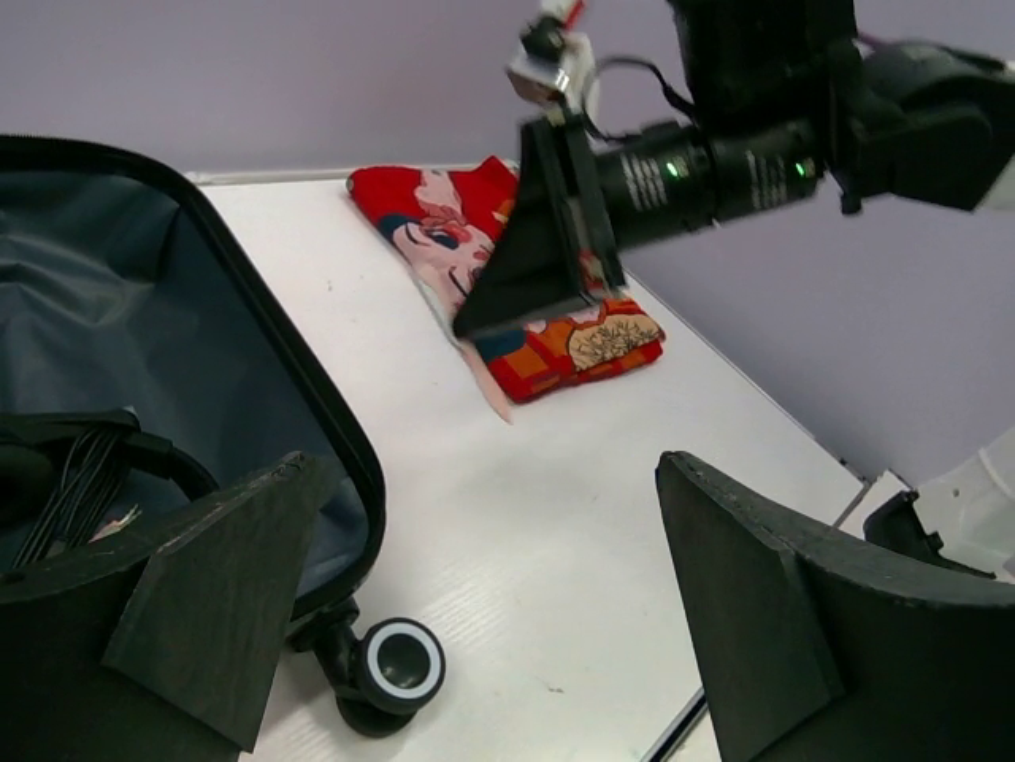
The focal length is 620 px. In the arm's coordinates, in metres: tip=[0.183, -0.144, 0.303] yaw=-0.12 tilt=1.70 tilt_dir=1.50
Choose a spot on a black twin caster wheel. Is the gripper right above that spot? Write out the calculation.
Black twin caster wheel: pixel (386, 675)
Where the gripper would land: below the picture
Gap right in the picture ≈ 0.028 m
Gap up in the picture ≈ 0.054 m
Picture right, in the arm's axes = (cos(yaw), sin(yaw)) = (cos(-0.12), sin(-0.12)) = (0.993, -0.120)
Picture up, in the arm's axes = (-sin(yaw), cos(yaw)) = (0.120, 0.993)
Move = gap right × picture right + gap up × picture up = 0.028 × (0.993, -0.120) + 0.054 × (0.120, 0.993) = (0.034, 0.050) m
Target = tip + move = (0.183, -0.144) + (0.034, 0.050) = (0.217, -0.094) m
Distance to move = √(0.034² + 0.050²) = 0.060 m
Lined up (within 0.02 m)? 0.060 ≥ 0.02, so no
